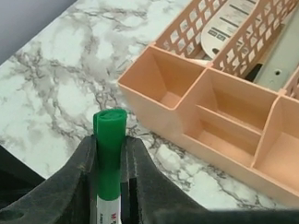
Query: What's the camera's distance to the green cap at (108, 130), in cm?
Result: about 13.6 cm
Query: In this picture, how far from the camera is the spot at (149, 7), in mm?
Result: about 614 mm
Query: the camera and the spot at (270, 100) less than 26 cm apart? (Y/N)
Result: N
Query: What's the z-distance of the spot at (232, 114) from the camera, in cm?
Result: about 42.2 cm
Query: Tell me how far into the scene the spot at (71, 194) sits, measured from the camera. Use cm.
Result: about 8.7 cm
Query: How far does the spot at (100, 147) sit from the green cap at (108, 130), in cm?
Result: about 0.8 cm
